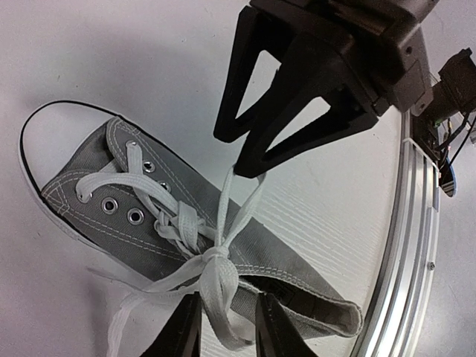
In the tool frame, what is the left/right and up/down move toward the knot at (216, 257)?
0.7 cm left / 1.1 cm up.
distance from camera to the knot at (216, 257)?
10.3 cm.
